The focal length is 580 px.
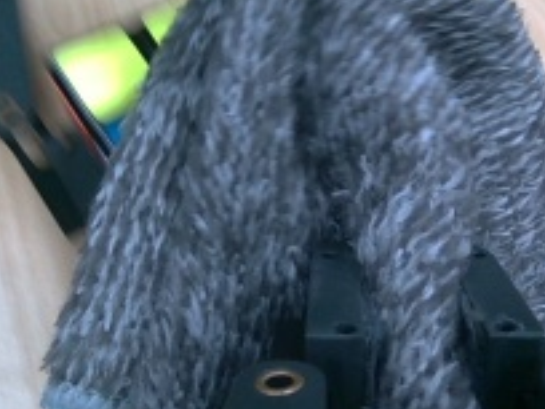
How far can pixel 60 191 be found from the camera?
117 millimetres

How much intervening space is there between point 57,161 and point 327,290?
0.054m

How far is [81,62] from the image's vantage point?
0.727 feet

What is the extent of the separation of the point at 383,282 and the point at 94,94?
159 mm

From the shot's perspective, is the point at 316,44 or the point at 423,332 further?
the point at 316,44

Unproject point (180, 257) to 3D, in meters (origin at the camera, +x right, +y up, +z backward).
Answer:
(-0.014, -0.009, -0.095)

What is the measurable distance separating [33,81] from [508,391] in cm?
10.4

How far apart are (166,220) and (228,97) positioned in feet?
0.074

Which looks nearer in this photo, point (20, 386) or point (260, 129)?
point (260, 129)

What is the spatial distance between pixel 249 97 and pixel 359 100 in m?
0.018

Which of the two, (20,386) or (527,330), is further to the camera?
(20,386)

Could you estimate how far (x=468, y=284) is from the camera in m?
0.084

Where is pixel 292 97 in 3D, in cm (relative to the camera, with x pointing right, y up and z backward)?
(0.4, 1.8, -9.9)

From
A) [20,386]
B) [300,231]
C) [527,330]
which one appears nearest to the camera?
[527,330]

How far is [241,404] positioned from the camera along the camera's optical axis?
6.4cm

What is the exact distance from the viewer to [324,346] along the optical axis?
74 millimetres

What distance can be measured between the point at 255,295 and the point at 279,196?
0.053ft

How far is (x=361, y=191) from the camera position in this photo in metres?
0.093

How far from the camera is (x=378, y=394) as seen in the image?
0.248 ft

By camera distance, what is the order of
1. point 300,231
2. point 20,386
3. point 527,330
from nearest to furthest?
1. point 527,330
2. point 300,231
3. point 20,386

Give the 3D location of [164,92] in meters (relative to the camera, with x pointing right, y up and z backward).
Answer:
(-0.018, 0.019, -0.103)

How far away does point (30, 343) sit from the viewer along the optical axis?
18.7 cm

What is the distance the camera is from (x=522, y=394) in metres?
0.070
